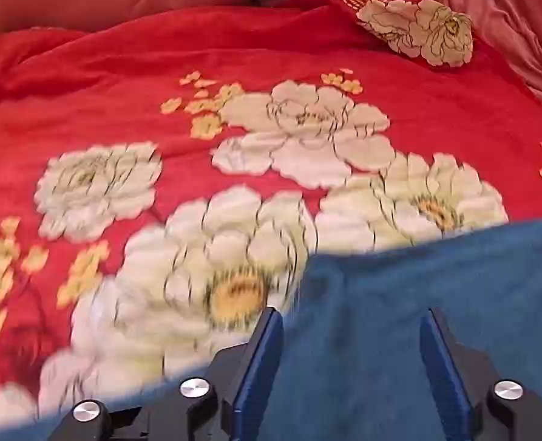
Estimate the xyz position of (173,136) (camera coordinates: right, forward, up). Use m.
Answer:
(-0.088, 0.317, 0.072)

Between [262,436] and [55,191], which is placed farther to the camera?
[55,191]

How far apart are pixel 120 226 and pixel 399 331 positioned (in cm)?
19.0

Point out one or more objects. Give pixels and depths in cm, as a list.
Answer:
- red flowered blanket (167, 133): 32.1 cm

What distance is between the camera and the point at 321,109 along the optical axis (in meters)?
0.35

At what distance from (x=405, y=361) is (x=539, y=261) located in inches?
5.20

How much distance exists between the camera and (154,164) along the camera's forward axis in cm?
29.1

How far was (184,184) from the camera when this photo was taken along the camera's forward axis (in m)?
0.28

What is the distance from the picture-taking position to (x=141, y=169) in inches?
11.26

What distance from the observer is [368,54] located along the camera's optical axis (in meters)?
0.45

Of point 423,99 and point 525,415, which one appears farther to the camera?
point 423,99

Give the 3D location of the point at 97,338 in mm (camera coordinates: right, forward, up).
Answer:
(-99, 186, -63)

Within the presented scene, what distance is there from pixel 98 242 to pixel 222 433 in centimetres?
20.0

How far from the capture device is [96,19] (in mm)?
428

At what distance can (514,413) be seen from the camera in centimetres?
5.7

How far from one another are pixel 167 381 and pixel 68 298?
0.09 meters

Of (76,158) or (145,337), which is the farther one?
(76,158)

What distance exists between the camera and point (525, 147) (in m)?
0.33
